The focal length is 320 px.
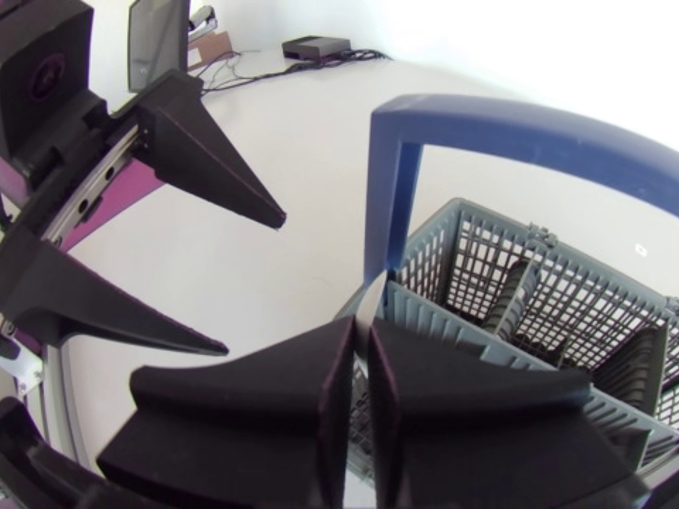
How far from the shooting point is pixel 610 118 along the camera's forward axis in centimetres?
39.9

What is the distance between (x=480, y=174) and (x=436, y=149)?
83 mm

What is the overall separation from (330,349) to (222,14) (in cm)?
221.5

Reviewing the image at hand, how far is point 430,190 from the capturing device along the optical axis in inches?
14.72

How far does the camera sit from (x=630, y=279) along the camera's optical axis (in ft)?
0.41

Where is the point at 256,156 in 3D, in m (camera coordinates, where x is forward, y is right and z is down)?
(0.485, -0.134, -0.155)

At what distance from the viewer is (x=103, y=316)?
0.09m

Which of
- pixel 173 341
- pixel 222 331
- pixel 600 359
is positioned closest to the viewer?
pixel 173 341

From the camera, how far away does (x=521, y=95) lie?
543 mm

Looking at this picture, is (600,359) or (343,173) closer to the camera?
(600,359)

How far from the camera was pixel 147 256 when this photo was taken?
365 millimetres

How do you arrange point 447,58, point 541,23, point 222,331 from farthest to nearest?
point 447,58 > point 541,23 > point 222,331

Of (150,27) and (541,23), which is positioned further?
(150,27)

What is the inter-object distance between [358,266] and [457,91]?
500 millimetres

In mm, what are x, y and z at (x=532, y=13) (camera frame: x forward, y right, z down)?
(401, 361, -461)

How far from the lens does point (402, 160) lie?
10.5 centimetres

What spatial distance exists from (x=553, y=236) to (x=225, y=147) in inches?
7.01

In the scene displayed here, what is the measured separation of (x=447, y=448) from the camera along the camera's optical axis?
39 mm

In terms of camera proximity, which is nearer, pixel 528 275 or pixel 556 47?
pixel 528 275

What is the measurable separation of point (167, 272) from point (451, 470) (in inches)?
14.84

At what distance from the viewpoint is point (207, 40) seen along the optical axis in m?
1.59

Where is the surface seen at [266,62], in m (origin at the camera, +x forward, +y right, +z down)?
(0.938, -0.261, -0.646)

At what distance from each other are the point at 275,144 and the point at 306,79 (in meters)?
0.35
